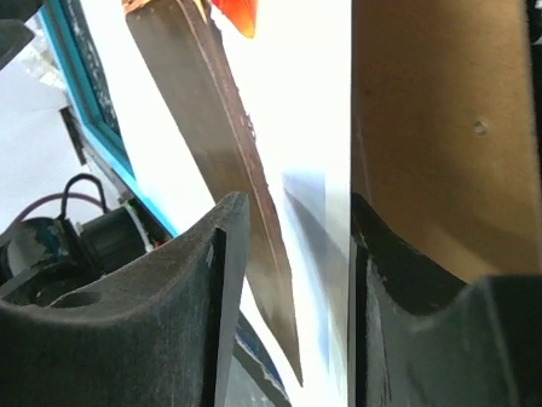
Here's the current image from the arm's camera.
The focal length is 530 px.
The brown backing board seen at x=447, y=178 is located 4.4 cm from the end effector's fingertips.
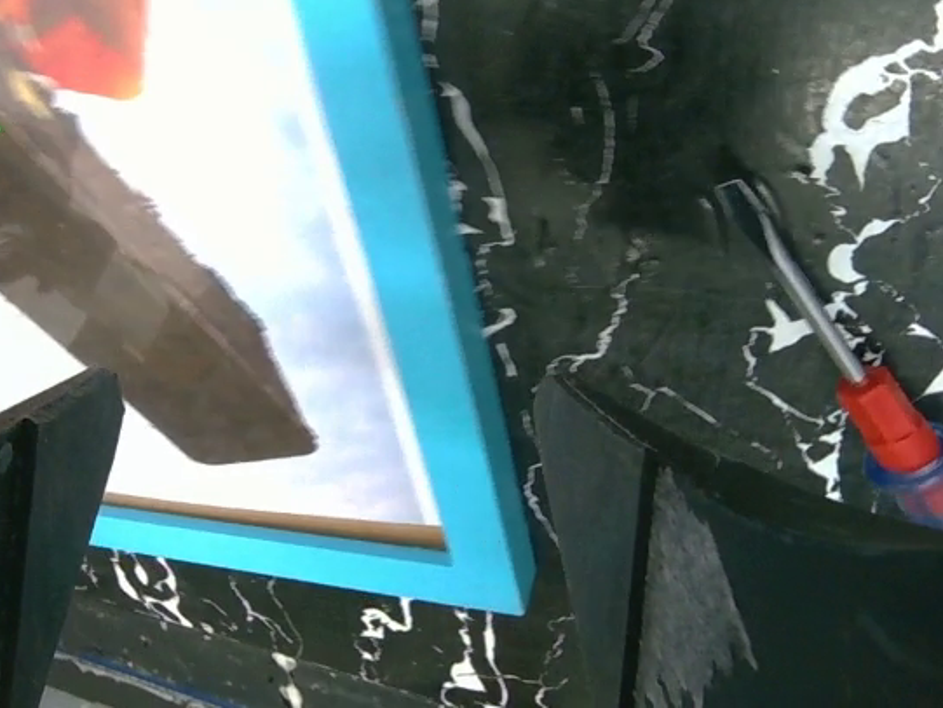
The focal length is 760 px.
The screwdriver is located 13.7 cm from the end effector's fingertips.
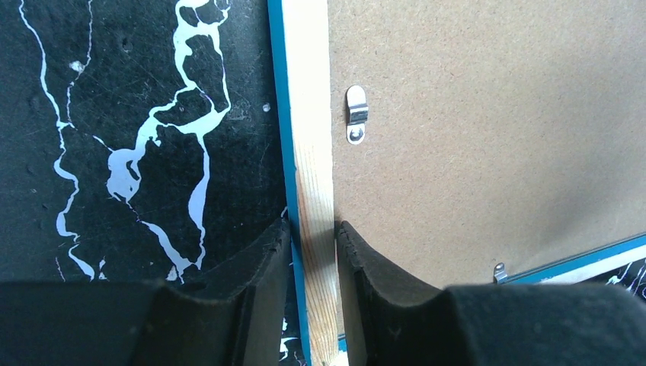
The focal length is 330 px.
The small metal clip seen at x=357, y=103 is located 5.8 cm from the end effector's fingertips.
